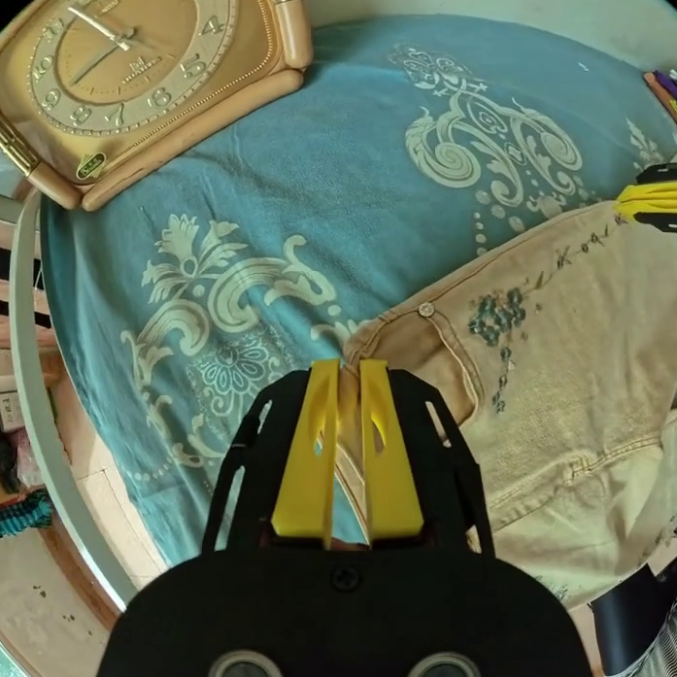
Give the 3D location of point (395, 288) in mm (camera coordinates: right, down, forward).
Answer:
(49, -44, 234)

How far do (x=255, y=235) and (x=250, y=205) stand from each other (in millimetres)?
35

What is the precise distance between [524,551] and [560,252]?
307 millimetres

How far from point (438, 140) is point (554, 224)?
145 mm

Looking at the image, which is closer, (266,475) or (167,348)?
(266,475)

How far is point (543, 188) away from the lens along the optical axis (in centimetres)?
22.4

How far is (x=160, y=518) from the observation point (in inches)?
9.42

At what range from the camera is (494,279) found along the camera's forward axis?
7.95 inches

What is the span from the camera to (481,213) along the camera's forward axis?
23.1 centimetres

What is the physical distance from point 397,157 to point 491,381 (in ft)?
0.748

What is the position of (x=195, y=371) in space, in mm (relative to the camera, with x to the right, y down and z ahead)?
(-139, 29, 245)

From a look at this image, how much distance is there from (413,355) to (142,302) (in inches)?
11.11

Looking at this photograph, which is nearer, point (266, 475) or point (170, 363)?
point (266, 475)

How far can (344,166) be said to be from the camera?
9.56 inches

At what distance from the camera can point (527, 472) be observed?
0.632 ft

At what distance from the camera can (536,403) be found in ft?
0.655

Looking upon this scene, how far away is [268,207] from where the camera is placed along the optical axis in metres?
0.247

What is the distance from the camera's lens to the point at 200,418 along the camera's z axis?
0.794 ft

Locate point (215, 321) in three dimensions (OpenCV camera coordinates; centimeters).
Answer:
(-11.7, -1.8, 24.7)

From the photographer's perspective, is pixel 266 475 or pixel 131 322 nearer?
pixel 266 475

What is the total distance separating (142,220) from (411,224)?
30.0 centimetres
